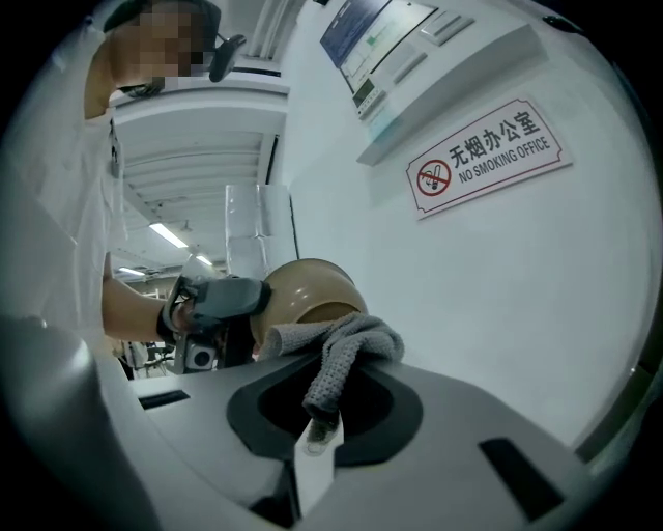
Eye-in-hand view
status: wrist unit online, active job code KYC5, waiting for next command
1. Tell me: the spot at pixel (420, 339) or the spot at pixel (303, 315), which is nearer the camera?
Closer: the spot at pixel (303, 315)
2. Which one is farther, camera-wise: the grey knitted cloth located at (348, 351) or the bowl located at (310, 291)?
Probably the bowl.
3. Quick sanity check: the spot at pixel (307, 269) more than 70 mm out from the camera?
Yep
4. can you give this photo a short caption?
a gripper holds a cloth against a brown bowl while a person in white works alongside.
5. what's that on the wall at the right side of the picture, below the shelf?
it's a white sign with a red border and a no smoking symbol.
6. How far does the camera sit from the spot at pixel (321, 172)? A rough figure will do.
About 549 mm.
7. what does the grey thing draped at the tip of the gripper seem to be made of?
textured woven fabric
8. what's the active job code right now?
the active job code is KYC5.
